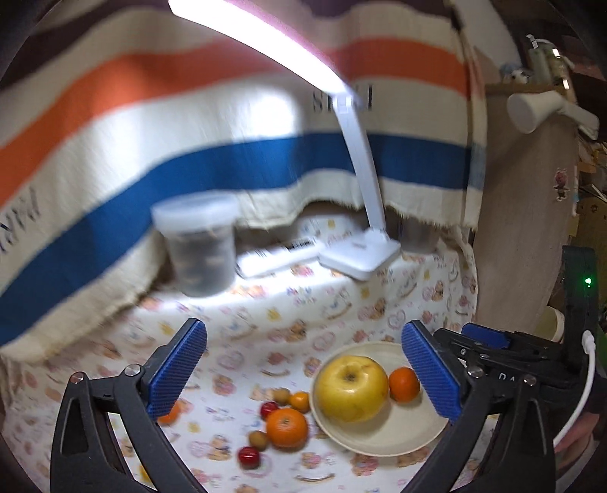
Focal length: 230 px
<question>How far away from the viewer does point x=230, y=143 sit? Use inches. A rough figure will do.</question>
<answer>10 inches</answer>
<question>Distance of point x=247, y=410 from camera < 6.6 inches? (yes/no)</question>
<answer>no</answer>
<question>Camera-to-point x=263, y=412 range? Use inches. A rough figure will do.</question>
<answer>9 inches</answer>
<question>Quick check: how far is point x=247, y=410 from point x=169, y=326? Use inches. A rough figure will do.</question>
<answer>6 inches</answer>
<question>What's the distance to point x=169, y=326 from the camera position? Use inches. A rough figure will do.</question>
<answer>9 inches</answer>
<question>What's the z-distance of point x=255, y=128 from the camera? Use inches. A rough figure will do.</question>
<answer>9 inches</answer>
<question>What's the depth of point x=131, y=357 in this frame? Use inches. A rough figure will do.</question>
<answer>9 inches</answer>
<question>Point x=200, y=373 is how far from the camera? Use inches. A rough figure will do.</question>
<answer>10 inches</answer>
